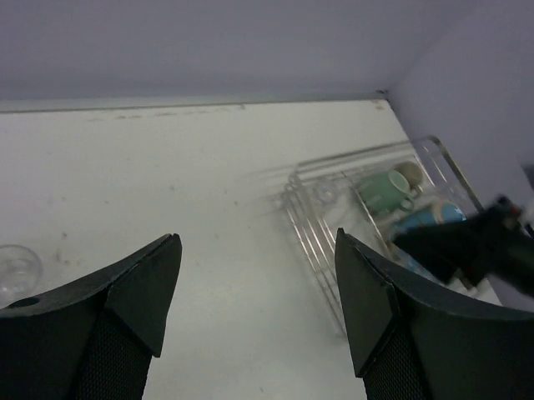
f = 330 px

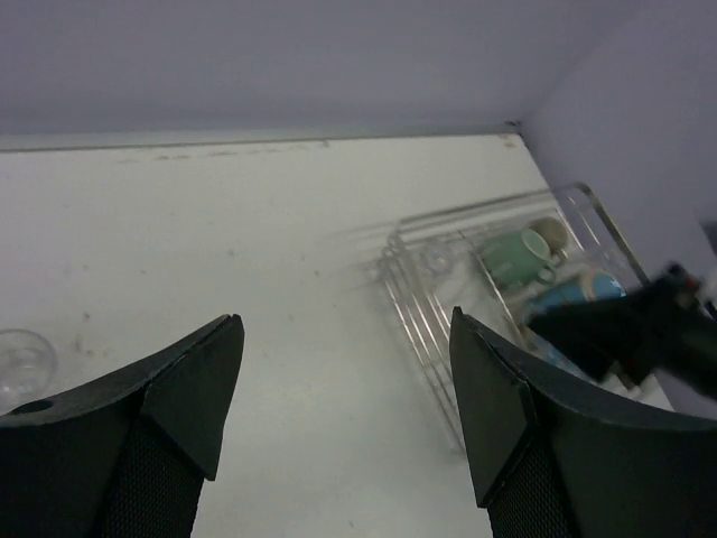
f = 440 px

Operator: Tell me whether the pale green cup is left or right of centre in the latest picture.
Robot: Right.
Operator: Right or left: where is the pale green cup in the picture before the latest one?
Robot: Right.
